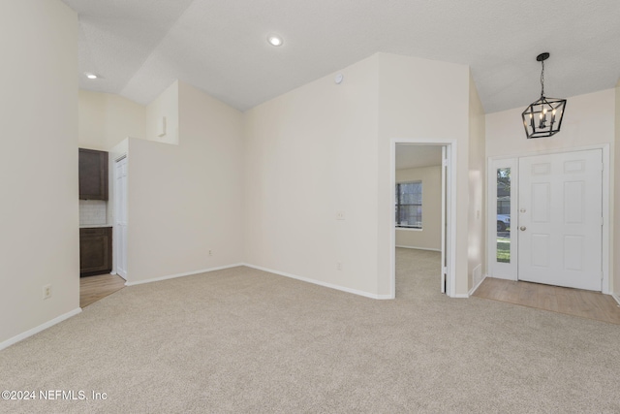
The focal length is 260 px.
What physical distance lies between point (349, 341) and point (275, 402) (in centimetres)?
92

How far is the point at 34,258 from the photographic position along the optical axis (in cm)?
249

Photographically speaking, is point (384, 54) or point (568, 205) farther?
point (568, 205)

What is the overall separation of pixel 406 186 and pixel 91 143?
27.1ft

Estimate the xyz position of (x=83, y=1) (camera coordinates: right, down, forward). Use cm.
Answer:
(-240, -218, 281)

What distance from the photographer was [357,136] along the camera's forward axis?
3.65 metres

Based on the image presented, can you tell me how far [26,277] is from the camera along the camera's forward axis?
2.41 m

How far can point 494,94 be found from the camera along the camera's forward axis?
13.3 ft

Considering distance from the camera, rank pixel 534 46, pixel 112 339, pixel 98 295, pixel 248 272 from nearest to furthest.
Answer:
pixel 112 339 → pixel 534 46 → pixel 98 295 → pixel 248 272

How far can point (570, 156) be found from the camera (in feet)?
13.2

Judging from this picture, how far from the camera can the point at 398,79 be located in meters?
3.43

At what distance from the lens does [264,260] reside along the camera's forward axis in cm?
511

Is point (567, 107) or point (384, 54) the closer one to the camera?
point (384, 54)

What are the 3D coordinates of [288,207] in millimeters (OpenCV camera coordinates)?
(-383, 17, 4648)

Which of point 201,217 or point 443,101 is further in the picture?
point 201,217

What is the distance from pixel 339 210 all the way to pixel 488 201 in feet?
9.24

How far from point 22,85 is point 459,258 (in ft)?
16.4

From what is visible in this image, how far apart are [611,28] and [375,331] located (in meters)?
3.76

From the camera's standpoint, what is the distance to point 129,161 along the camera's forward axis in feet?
13.6

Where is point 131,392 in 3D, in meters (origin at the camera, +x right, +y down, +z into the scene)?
(-1.14, 1.18, 1.68)

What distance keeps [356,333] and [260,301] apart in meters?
1.39

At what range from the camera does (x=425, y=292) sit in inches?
147

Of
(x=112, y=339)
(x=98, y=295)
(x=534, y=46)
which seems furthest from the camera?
(x=98, y=295)
